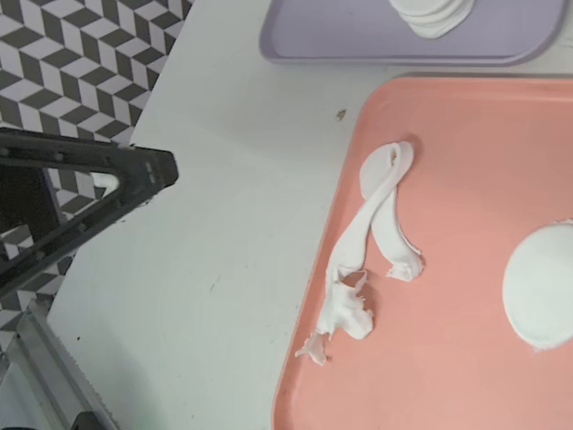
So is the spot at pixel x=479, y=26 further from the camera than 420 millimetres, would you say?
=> no
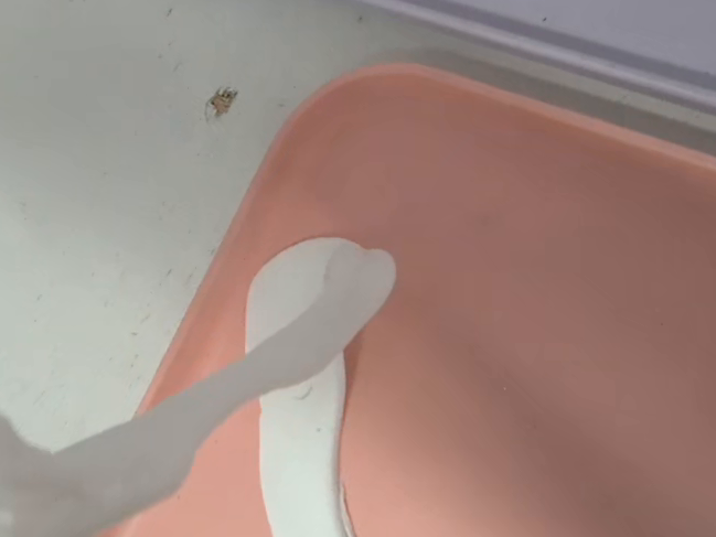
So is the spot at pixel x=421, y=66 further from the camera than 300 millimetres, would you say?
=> no
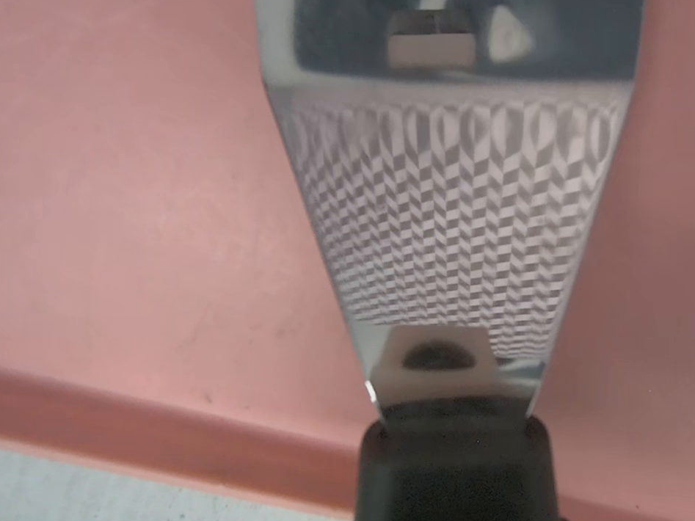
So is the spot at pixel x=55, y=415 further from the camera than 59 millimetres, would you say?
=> yes
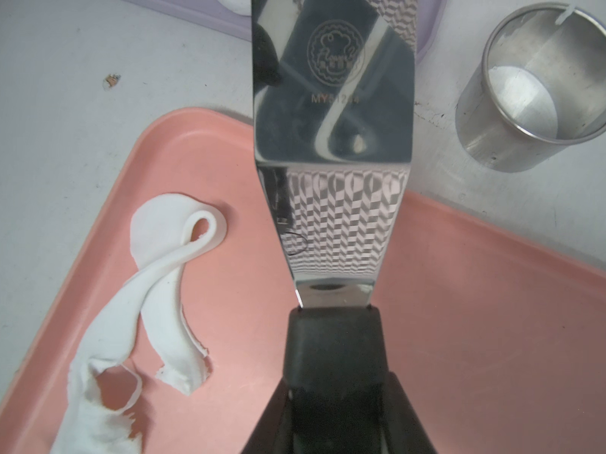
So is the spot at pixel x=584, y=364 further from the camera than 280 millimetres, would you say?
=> no
